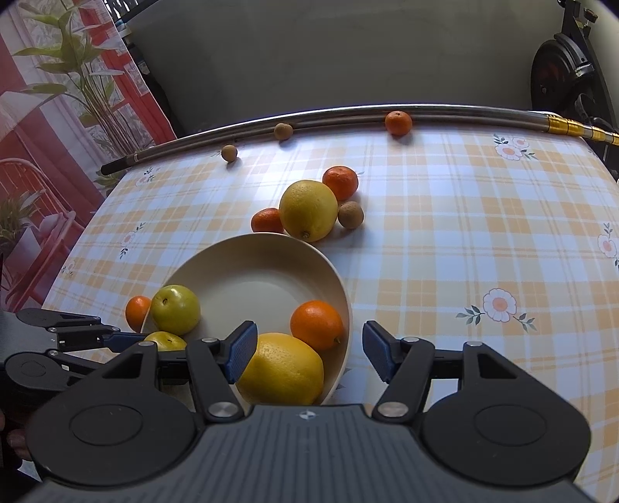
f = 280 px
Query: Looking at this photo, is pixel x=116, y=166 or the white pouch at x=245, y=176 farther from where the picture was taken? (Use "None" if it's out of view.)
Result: None
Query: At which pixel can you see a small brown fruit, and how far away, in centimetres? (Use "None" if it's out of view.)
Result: x=351, y=215, 26.3 cm
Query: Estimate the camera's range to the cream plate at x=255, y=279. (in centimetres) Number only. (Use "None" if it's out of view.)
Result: 26.8
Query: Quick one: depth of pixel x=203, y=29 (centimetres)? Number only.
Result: 104.8
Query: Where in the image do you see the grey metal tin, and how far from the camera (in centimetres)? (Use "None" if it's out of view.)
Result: None
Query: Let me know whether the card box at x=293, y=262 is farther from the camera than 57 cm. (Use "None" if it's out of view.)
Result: None
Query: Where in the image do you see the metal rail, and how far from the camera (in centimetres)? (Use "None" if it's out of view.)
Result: x=348, y=114, 39.2 cm
